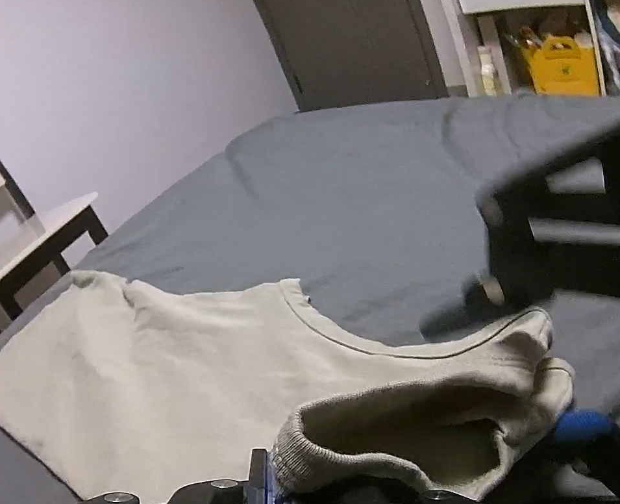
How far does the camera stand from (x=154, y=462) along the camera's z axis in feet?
0.978

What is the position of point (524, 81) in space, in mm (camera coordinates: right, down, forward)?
(962, -805, 1972)

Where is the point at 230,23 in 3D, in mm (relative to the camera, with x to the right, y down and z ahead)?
(-400, -1261, 2425)

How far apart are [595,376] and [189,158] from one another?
2.152 metres

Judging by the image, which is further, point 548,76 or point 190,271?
point 548,76

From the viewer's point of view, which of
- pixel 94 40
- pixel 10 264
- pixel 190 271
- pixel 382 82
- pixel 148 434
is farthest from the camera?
pixel 382 82

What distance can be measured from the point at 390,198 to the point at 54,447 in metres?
0.422

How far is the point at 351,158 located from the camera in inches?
26.53

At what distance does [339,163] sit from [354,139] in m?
0.091

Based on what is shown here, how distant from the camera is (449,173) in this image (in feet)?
1.818

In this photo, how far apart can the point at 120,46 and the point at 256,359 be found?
6.482 ft

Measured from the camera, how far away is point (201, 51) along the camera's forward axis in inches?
88.83

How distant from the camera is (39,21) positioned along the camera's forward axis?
1.565m

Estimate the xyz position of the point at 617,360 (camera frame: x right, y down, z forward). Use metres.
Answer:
(0.195, 0.058, 0.257)

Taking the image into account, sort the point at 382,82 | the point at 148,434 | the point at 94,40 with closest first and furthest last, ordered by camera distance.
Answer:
the point at 148,434 < the point at 94,40 < the point at 382,82

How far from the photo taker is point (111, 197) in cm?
187.0

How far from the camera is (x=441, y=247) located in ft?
1.410

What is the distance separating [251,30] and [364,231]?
244.3cm

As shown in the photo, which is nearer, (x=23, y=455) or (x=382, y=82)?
(x=23, y=455)

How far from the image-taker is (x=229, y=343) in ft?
1.250

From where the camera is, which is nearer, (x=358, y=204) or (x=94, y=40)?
(x=358, y=204)

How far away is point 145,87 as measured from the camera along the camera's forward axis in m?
1.995

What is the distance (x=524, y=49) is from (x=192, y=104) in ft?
4.984
